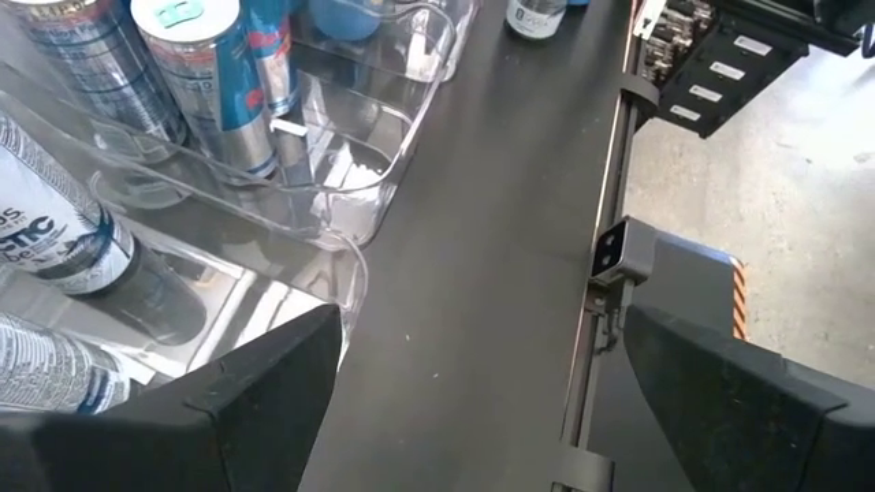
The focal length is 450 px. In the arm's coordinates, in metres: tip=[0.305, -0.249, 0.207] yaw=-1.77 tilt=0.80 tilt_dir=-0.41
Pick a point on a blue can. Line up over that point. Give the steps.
Blue can: at (280, 101)
Going straight down, the gripper lands at: (389, 408)
Error right in the picture ≈ -0.104 m
Error up in the picture ≈ 0.236 m
Picture right, in the arm's axes = (cos(yaw), sin(yaw)) = (cos(-1.77), sin(-1.77)) = (-0.198, -0.980)
Picture up, in the arm's axes = (-sin(yaw), cos(yaw)) = (0.980, -0.198)
Move = error right × picture right + error up × picture up = -0.104 × (-0.198, -0.980) + 0.236 × (0.980, -0.198) = (0.252, 0.055) m
Goal = tip + move = (0.305, -0.249) + (0.252, 0.055) = (0.557, -0.194) m
Distance to move = √(0.252² + 0.055²) = 0.258 m
Lined up already (within 0.02 m)? 0.258 ≥ 0.02, so no
